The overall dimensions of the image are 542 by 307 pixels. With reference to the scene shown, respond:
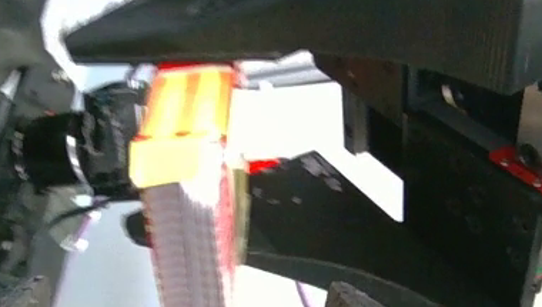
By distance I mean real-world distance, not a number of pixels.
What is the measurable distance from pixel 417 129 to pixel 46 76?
0.435m

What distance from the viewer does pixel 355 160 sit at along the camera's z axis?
0.231m

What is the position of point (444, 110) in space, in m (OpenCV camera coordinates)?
(0.045, -0.011, 0.172)

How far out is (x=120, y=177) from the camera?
0.436 metres

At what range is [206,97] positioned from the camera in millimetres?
151

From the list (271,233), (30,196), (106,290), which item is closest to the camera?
(271,233)

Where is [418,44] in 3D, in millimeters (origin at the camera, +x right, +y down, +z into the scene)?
(30, -22, 135)

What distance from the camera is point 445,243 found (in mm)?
181

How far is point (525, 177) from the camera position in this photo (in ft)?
0.493

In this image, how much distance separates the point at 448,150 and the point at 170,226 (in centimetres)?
7.6

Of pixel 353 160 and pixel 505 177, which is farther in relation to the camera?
pixel 353 160

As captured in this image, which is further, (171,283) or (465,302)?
(465,302)

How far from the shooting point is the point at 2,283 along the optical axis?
452 millimetres

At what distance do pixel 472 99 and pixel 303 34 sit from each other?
0.048 m

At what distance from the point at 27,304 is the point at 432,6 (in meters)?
0.102

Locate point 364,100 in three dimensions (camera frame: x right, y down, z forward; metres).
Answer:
(0.028, -0.016, 0.199)

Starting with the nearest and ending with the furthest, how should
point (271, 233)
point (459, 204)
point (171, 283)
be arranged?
point (171, 283)
point (459, 204)
point (271, 233)

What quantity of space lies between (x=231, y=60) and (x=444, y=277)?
84 millimetres

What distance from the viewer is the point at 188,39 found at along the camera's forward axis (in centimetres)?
16.3

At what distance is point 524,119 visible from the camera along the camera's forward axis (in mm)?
149

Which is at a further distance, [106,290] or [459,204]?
[106,290]

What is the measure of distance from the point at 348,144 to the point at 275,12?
8.0 centimetres

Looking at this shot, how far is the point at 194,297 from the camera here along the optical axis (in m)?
0.146
